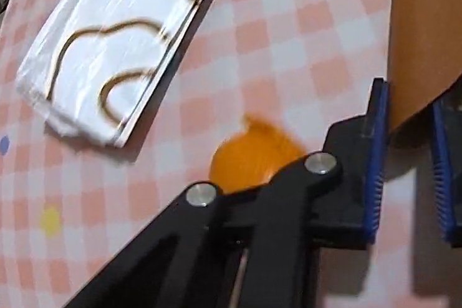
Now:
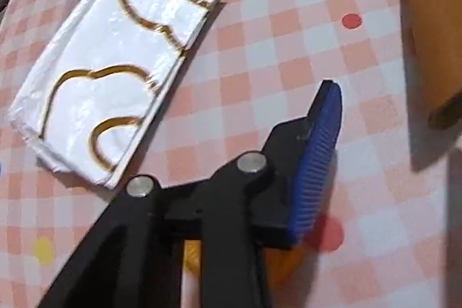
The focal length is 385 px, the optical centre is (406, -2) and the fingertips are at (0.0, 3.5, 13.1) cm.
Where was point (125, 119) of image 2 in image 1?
[136, 73]
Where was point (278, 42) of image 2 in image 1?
out of view
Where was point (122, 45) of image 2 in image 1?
[134, 0]
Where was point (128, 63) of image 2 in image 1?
[140, 17]
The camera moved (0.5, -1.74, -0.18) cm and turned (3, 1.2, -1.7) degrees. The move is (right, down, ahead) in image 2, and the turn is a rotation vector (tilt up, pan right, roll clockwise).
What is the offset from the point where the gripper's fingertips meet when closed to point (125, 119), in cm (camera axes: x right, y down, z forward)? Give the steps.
Match in image 1: (136, 73)
Lens distortion: too large to triangulate
Depth by eye ≈ 12.3 cm
Right of the camera ≈ -11.7 cm
Down from the camera ≈ 5.1 cm
Offset = (right, down, depth) − fingertips = (-11.7, 5.1, 12.3) − (0.0, 3.5, 13.1) = (-11.7, 1.6, -0.8) cm
Is that point where the fingertips would close? no
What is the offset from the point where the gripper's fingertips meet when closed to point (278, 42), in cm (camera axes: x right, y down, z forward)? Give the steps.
Match in image 1: out of view, so can't triangulate
Depth by eye ≈ 17.2 cm
Right of the camera ≈ -6.0 cm
Down from the camera ≈ 2.0 cm
Offset = (right, down, depth) − fingertips = (-6.0, 2.0, 17.2) − (0.0, 3.5, 13.1) = (-6.0, -1.5, 4.1) cm
Is that point where the fingertips would close? no
